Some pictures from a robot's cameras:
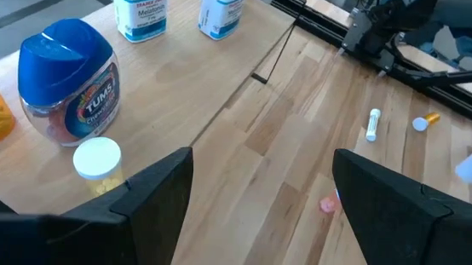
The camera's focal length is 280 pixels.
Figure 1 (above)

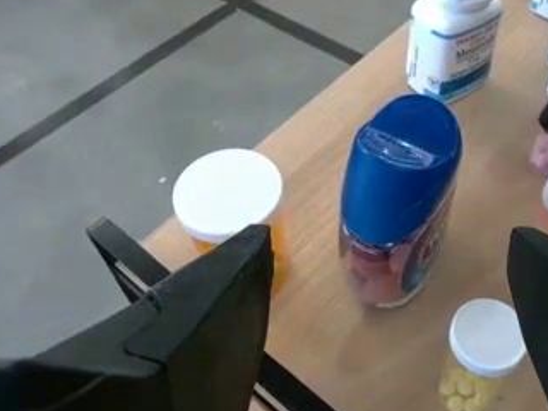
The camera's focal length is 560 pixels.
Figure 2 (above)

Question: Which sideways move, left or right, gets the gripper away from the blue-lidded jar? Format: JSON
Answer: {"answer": "left"}

